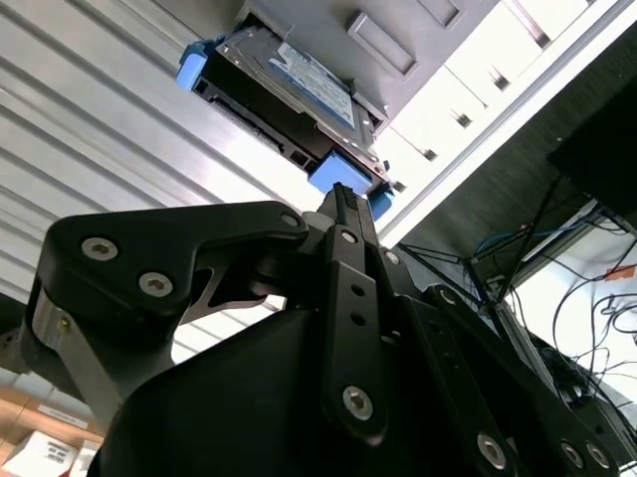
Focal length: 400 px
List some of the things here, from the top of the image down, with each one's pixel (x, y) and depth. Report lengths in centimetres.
- cardboard box: [21, 414]; 75.8 cm
- white box: [39, 454]; 76.0 cm

